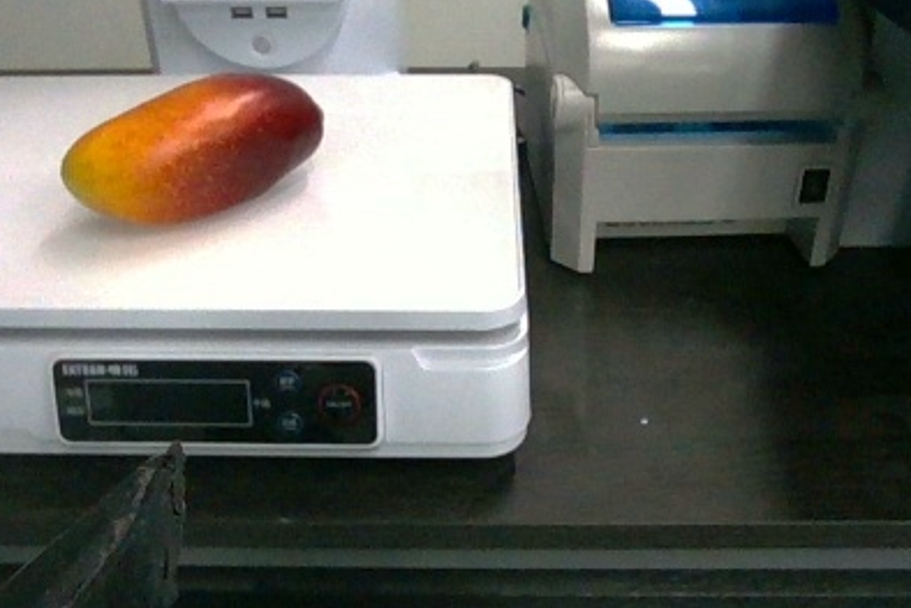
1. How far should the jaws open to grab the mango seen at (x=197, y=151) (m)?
~0.056 metres
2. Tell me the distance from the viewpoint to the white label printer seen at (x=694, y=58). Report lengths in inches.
~19.6 inches
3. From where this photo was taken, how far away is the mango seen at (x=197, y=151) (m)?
~0.404 metres
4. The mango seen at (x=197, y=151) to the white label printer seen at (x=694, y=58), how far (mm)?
~261 millimetres
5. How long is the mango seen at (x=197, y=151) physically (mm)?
~112 millimetres
